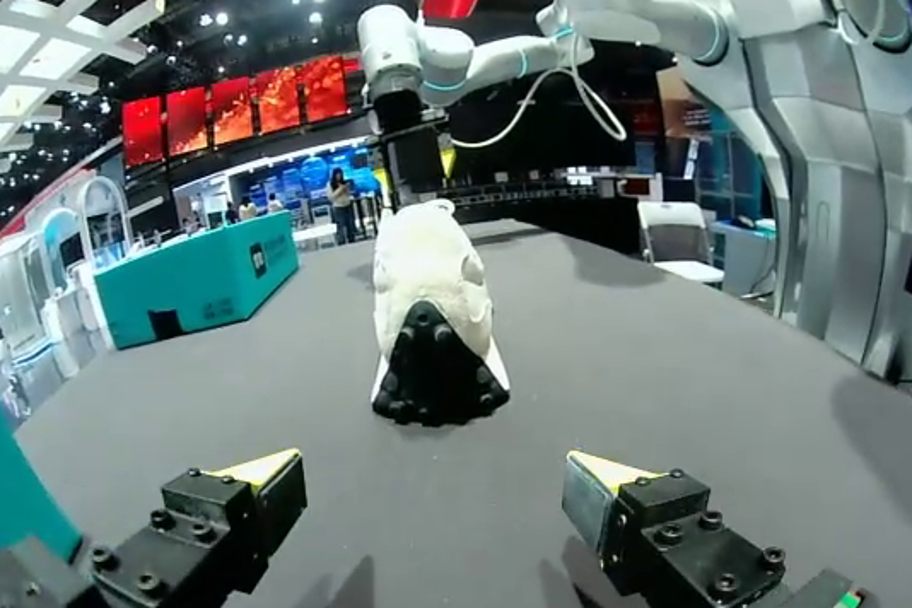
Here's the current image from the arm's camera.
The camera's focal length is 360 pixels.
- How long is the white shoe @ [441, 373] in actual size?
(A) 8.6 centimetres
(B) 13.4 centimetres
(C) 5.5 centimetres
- (B) 13.4 centimetres
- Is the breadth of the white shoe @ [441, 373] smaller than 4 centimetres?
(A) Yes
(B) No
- (B) No
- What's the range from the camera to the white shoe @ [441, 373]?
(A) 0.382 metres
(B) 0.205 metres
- (B) 0.205 metres
